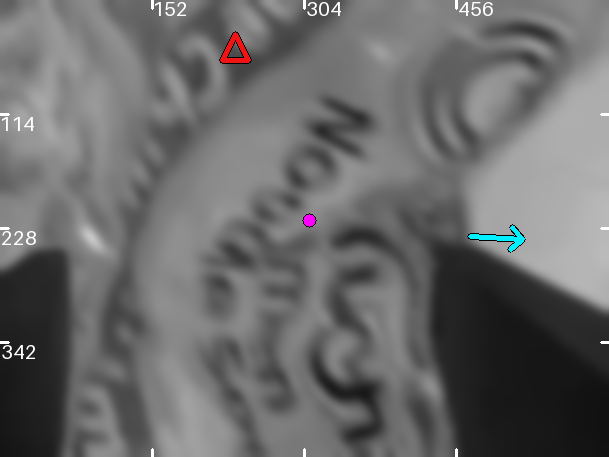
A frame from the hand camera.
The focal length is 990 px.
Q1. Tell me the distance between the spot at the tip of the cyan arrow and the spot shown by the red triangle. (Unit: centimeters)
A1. 19.7 centimetres.

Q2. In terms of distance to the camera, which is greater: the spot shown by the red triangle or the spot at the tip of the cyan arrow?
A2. The spot at the tip of the cyan arrow.

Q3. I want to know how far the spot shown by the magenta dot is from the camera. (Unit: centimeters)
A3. 13.3 centimetres.

